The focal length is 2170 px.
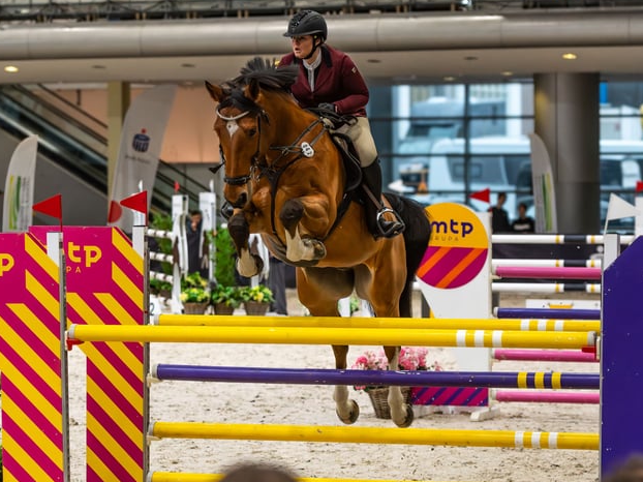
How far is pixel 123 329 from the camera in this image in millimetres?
6878

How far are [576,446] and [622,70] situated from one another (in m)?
28.5

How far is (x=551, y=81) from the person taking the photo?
117ft

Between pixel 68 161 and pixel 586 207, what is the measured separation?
1036cm

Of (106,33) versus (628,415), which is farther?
(106,33)

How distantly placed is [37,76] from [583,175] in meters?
9.09

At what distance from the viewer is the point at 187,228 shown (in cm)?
2998

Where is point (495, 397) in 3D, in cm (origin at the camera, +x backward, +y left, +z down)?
(-1455, -117, 105)

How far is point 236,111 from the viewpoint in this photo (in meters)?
7.91

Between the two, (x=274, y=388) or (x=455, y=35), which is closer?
(x=274, y=388)

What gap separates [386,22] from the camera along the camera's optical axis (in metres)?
29.1

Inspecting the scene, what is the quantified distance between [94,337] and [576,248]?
754 inches

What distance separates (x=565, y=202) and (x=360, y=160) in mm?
26433

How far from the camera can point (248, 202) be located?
802 cm

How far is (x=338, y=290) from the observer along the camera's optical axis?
9.55m

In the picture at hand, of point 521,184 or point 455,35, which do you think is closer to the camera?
point 455,35

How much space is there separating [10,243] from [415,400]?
7621 mm

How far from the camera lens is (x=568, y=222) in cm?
3529

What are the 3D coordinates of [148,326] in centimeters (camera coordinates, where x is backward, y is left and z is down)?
(-695, 55, 27)

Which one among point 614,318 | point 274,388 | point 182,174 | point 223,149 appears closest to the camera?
point 614,318

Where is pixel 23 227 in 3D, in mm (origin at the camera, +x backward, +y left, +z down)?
(-27277, 3757, -176)

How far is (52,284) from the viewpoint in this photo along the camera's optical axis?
7036 millimetres

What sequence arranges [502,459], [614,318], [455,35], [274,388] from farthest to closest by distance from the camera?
1. [455,35]
2. [274,388]
3. [502,459]
4. [614,318]
